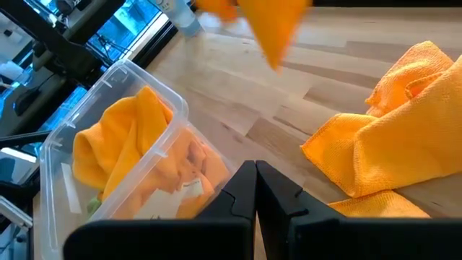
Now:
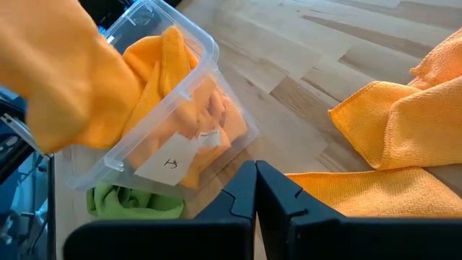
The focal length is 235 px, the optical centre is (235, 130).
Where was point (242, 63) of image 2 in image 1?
[218, 108]
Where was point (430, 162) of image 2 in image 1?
[397, 184]
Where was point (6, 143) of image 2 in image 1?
out of view
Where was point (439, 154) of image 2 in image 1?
[404, 176]
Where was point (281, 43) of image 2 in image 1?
[251, 87]
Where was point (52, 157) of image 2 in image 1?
[31, 227]
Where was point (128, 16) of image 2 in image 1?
[105, 79]
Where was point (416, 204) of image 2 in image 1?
hidden
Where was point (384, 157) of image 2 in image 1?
[356, 185]
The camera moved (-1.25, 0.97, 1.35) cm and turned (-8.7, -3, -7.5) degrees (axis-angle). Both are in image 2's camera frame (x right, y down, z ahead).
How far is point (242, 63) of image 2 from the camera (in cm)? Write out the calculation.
Match in image 1: (218, 108)
Lens distortion: small
Corrected for the turn = (218, 108) rotated by (8.7, 3, 7.5) degrees = (235, 70)
Parallax in x = 235 - 242 = -7 px, too small to triangulate
Estimated depth ≈ 39.9 cm
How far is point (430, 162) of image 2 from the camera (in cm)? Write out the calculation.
Match in image 1: (397, 184)
Lens distortion: small
Corrected for the turn = (397, 184) rotated by (8.7, 3, 7.5) degrees = (404, 170)
Parallax in x = 404 - 430 = -26 px
Pixels from centre = 404 - 235 = 169 px
Depth = (focal length × move right - pixels from centre × move ahead) / parallax = (235 × (-1.25) - 169 × 1.35) / (-26) = (-293.75 - 228.15) / (-26) = -521.9 / (-26) = 20.1 cm
